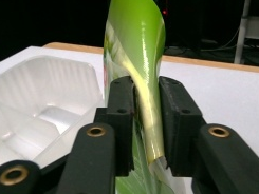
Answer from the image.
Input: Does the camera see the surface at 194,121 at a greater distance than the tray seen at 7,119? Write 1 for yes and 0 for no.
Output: 0
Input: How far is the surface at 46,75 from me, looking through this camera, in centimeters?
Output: 36.8cm.
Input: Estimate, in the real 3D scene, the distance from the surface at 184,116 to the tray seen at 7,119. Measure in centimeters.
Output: 32.6cm.
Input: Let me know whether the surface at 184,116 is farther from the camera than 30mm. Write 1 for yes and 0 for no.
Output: 1
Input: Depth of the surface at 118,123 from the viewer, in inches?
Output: 3.0in.
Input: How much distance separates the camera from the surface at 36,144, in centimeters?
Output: 32.2cm.
